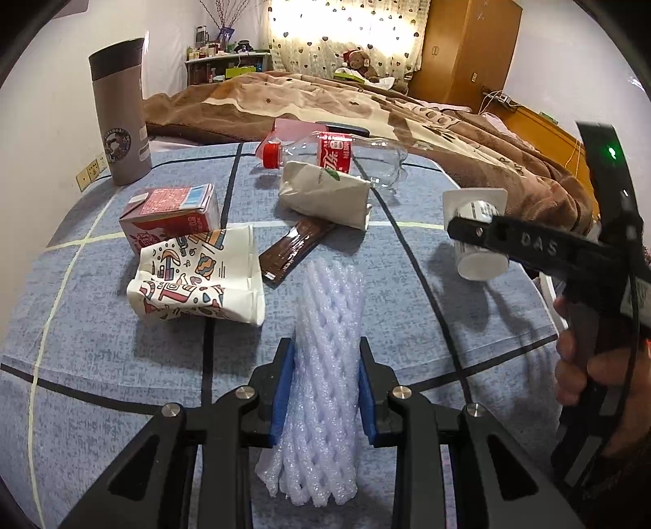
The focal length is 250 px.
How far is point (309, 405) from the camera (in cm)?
9.1
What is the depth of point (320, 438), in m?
0.082
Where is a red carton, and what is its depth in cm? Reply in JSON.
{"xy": [171, 216], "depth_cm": 13.6}
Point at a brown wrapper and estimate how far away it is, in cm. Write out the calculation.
Pixel: (295, 248)
Endpoints: (282, 237), (304, 258)
Size in the image = √((304 − 282)² + (258 − 237)²) = 30 px
Actual size ≈ 2.4 cm
Distance from the camera = focal length × actual size ÷ size in the image = 250 × 2.4 ÷ 30 = 20.0 cm
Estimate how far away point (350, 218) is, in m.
0.200
